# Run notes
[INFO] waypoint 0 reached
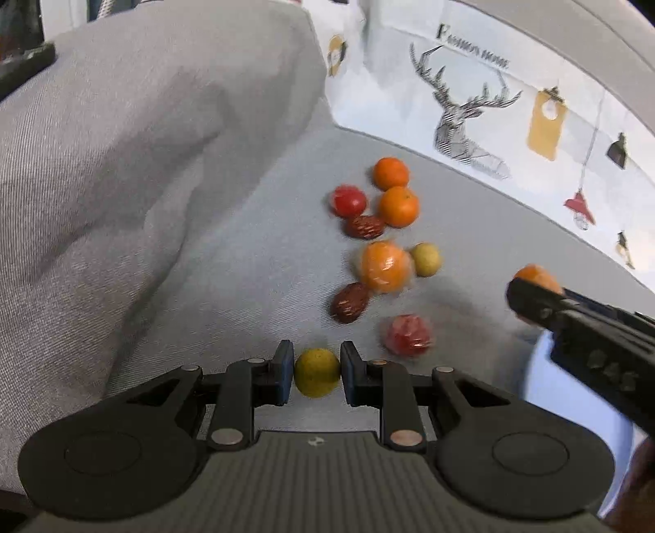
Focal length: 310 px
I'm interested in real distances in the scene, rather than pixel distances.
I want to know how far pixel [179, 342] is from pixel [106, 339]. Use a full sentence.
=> A string stretched from pixel [179, 342] to pixel [106, 339] would measure 5.5 cm.
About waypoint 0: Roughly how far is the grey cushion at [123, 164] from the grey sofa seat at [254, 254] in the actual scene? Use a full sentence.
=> From the grey cushion at [123, 164] to the grey sofa seat at [254, 254] it is 12.8 cm.
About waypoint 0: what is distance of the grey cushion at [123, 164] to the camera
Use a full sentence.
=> Relative to the camera, the grey cushion at [123, 164] sits at a depth of 12.0 cm.
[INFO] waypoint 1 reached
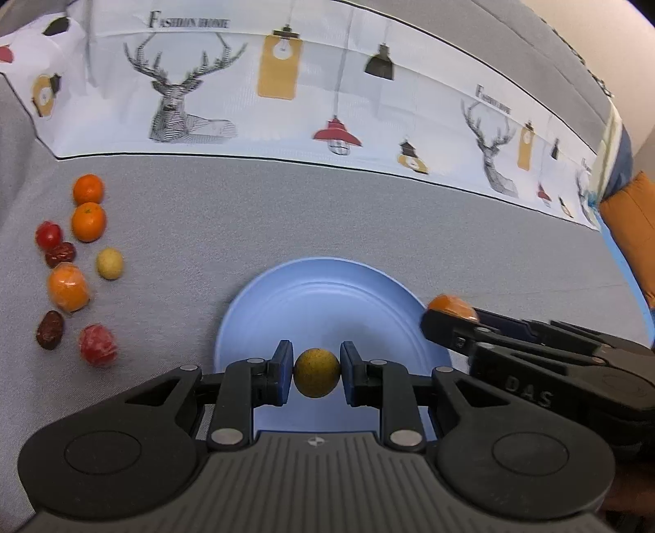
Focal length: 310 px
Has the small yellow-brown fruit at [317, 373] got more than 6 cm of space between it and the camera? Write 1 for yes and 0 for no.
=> 1
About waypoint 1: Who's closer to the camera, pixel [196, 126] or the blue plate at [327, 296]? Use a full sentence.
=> When pixel [196, 126] and the blue plate at [327, 296] are compared by distance to the camera, the closer is the blue plate at [327, 296].
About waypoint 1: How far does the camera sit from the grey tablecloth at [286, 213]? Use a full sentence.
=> The range from the camera to the grey tablecloth at [286, 213] is 32.6 cm.
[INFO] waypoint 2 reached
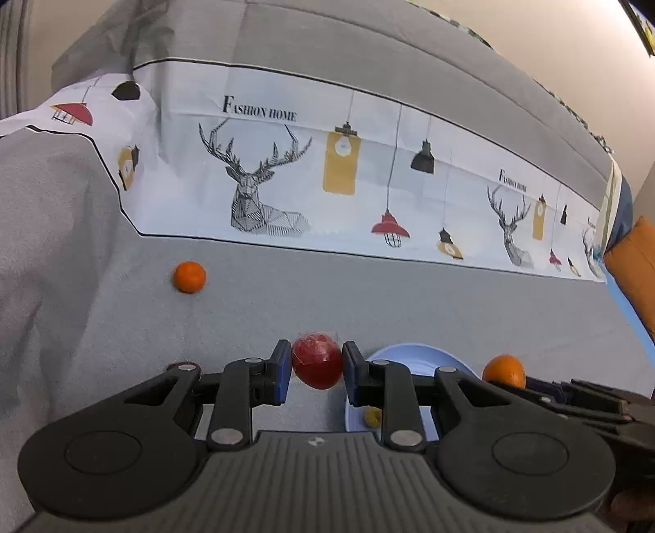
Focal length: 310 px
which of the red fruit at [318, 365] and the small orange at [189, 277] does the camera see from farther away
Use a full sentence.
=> Given the red fruit at [318, 365] and the small orange at [189, 277], the farther one from the lens is the small orange.
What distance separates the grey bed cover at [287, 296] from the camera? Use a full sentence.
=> The camera is separated from the grey bed cover at [287, 296] by 37.3 cm.
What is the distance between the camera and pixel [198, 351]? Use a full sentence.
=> Pixel [198, 351] has a depth from the camera of 28.3 cm.
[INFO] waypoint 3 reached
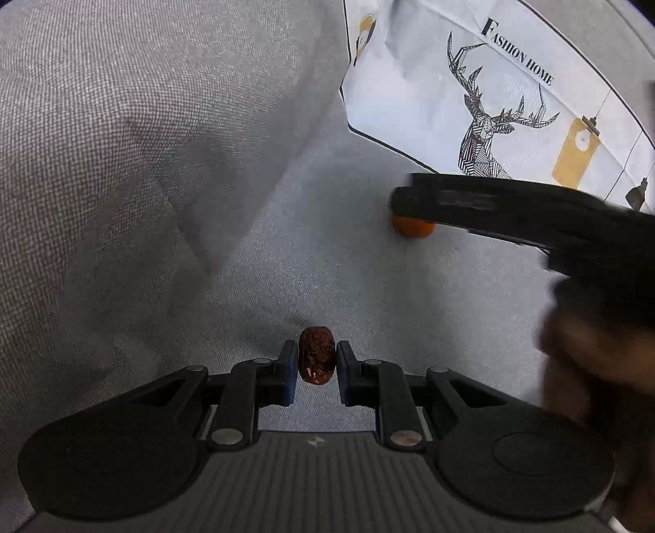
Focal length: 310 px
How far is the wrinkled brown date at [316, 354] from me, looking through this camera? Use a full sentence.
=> The wrinkled brown date at [316, 354] lies at roughly 14.3 cm from the camera.
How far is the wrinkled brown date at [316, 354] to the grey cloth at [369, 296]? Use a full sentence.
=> The distance from the wrinkled brown date at [316, 354] to the grey cloth at [369, 296] is 9.0 cm.
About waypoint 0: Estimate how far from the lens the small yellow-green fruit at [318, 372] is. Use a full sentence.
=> The camera is separated from the small yellow-green fruit at [318, 372] by 12.9 cm.
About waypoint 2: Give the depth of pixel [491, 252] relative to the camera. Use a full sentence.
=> The distance from the camera to pixel [491, 252] is 60.9 cm.
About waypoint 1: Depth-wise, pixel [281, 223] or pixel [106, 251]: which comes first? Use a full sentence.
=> Checking pixel [281, 223] against pixel [106, 251], the one with less depth is pixel [106, 251].
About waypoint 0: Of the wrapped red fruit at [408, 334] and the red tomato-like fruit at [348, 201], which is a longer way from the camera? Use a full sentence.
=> Comparing the red tomato-like fruit at [348, 201] and the wrapped red fruit at [408, 334], the more distant object is the red tomato-like fruit.
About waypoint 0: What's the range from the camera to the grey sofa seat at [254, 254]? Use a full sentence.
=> In camera coordinates, the grey sofa seat at [254, 254] has a depth of 23.4 cm.
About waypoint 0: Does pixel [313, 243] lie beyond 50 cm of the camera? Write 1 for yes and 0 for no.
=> 0
